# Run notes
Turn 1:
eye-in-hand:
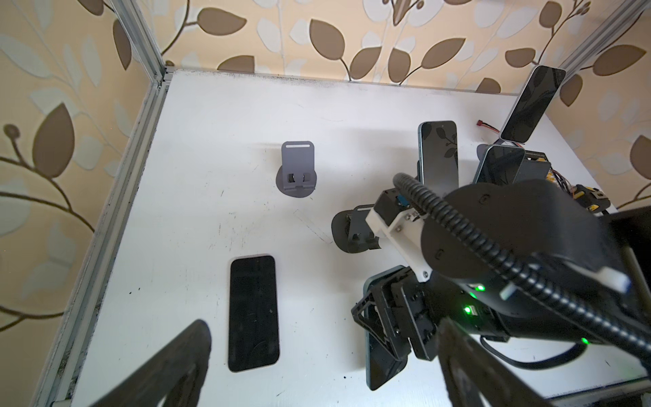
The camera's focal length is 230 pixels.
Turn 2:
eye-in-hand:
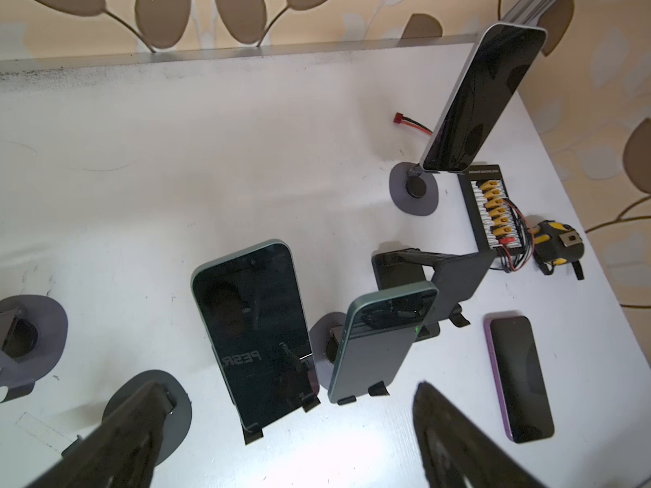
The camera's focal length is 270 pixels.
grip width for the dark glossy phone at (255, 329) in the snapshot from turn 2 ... 7 centimetres.
